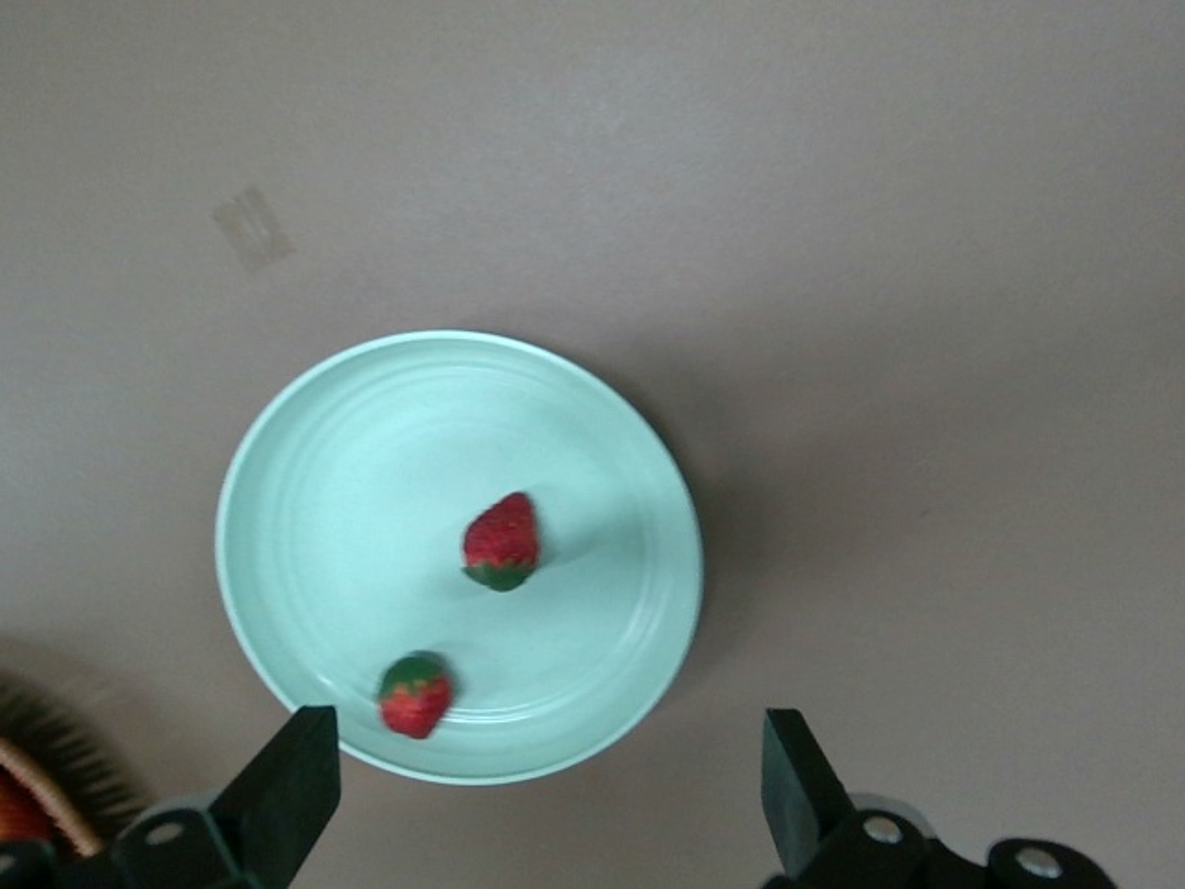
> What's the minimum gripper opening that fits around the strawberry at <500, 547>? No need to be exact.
3 cm
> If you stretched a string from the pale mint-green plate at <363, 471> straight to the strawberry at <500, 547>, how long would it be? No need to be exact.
7 cm
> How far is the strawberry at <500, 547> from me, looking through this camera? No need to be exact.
28 cm
